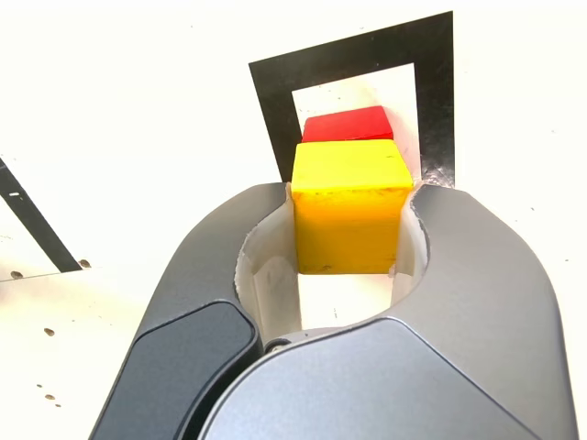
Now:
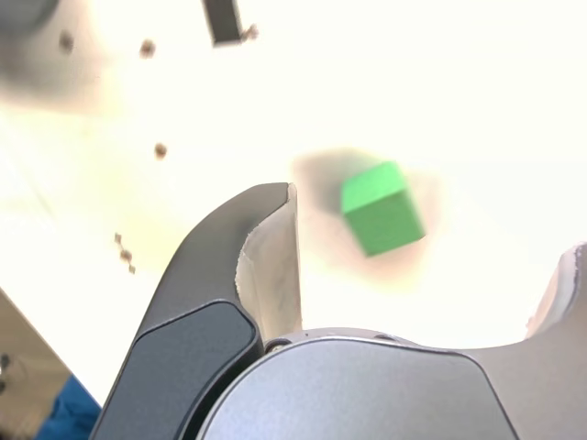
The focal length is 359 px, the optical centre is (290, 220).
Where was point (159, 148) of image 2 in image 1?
[48, 330]
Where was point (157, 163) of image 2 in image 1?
[51, 339]
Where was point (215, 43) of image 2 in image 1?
[62, 271]
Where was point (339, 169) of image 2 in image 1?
hidden
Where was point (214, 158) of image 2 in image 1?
[90, 335]
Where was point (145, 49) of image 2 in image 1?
[15, 276]
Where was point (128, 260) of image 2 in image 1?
[54, 400]
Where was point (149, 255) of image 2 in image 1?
[68, 396]
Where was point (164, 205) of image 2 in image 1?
[67, 364]
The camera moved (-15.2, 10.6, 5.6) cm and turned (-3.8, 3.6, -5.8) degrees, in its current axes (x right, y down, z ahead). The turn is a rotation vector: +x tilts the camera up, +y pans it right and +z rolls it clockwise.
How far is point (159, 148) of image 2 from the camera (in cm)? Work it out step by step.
Same point in image 1: (48, 330)
Lens distortion: small
With the camera's turn undone = (48, 330) rotated by (3.8, -3.6, 5.8) degrees = (9, 282)
Shift in x = 9 - 159 = -150 px
Pixels from centre = 9 - 290 = -281 px
Depth = (focal length * move right - pixels from centre * move ahead) / shift = (359 * (-15.2) - (-281) * 5.6) / (-150) = (-5456.8 - (-1573.6)) / (-150) = -3883.2 / (-150) = 25.9 cm
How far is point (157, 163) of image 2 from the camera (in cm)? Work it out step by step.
Same point in image 1: (51, 339)
Lens distortion: small
With the camera's turn undone = (51, 339) rotated by (3.8, -3.6, 5.8) degrees = (12, 292)
Shift in x = 12 - 157 = -145 px
Pixels from centre = 12 - 290 = -278 px
Depth = (focal length * move right - pixels from centre * move ahead) / shift = (359 * (-15.2) - (-278) * 5.6) / (-145) = (-5456.8 - (-1556.8)) / (-145) = -3900 / (-145) = 26.9 cm
